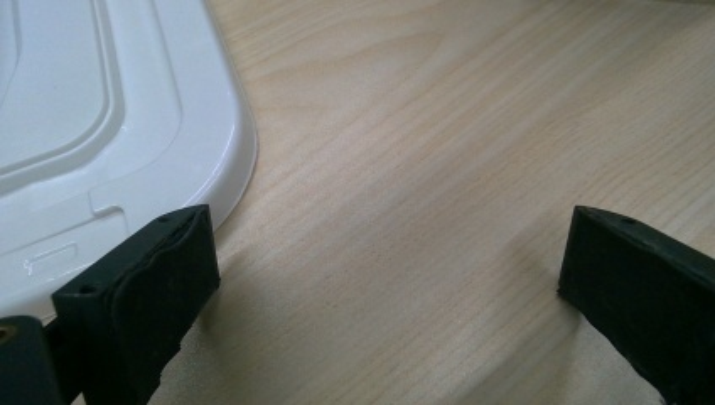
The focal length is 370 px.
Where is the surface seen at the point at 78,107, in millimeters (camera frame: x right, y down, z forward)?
(-86, -30, 112)

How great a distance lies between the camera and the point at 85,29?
0.13 metres

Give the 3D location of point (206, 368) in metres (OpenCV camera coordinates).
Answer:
(-0.037, 0.041, 0.089)

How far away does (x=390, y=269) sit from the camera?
10.1cm

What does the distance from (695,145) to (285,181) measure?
13.3 centimetres

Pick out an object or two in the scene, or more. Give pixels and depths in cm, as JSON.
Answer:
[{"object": "white lid", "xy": [93, 144], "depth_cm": 10.8}]

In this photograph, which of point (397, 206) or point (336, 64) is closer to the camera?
point (397, 206)

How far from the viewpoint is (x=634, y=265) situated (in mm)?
68

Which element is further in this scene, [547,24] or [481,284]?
[547,24]

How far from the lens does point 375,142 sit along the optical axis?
0.390 feet

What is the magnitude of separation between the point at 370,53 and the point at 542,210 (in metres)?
0.08

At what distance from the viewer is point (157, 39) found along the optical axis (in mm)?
127

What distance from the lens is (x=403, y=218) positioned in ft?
0.35

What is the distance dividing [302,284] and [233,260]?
2.1 cm

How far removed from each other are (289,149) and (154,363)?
7.2cm

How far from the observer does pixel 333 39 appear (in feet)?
0.46

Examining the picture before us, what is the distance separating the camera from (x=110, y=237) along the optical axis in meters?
0.09

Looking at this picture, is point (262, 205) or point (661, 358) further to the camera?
point (262, 205)
